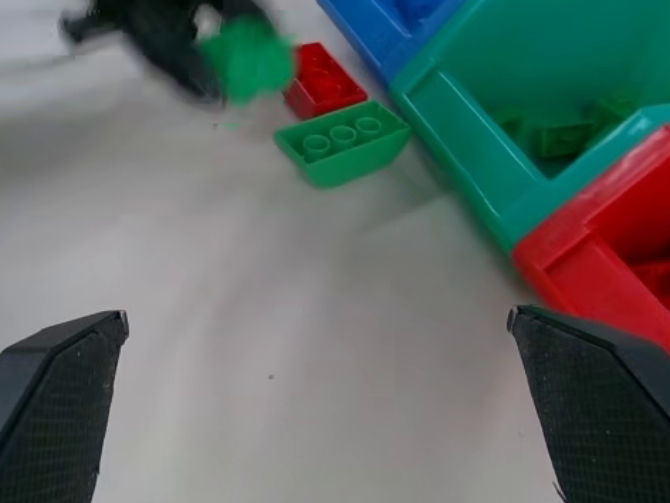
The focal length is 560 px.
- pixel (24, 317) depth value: 0.209 metres
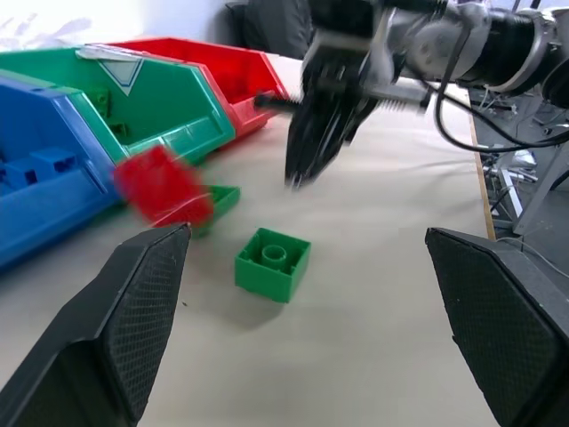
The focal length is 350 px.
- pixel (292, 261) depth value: 0.191 metres
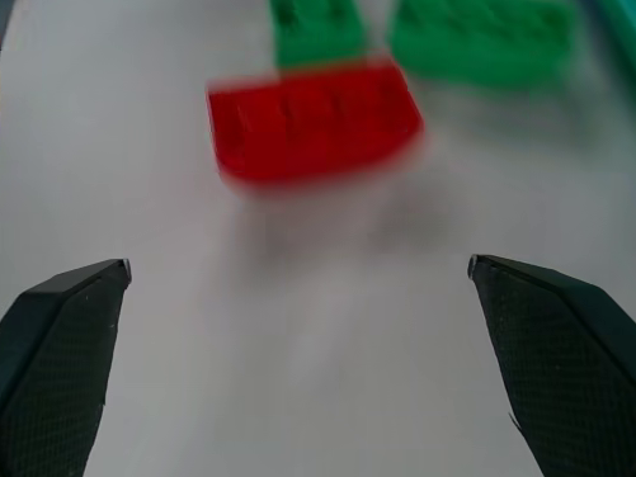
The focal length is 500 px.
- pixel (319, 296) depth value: 0.148 metres
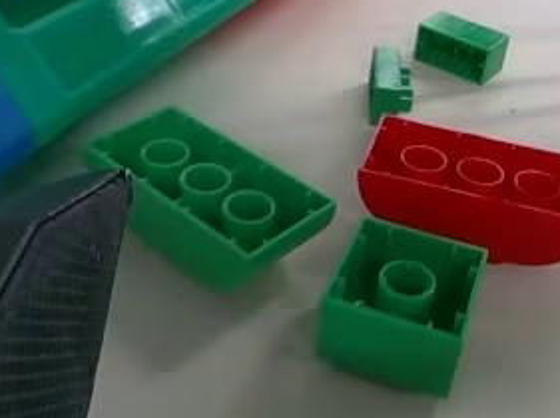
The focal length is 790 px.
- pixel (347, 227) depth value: 0.213 metres
